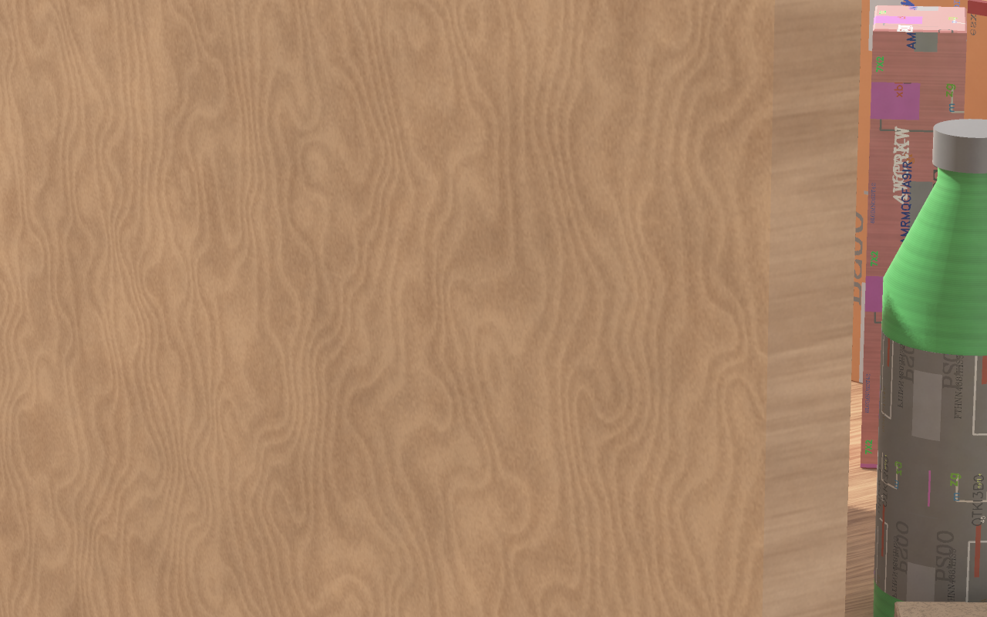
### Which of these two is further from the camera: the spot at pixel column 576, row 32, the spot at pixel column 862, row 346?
the spot at pixel column 862, row 346

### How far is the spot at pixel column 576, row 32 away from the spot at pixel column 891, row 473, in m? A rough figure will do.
around 0.6 m

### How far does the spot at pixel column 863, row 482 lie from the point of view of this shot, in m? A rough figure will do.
around 1.4 m

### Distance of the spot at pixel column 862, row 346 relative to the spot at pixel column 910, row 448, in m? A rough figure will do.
around 0.3 m

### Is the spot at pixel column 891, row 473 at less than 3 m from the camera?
yes

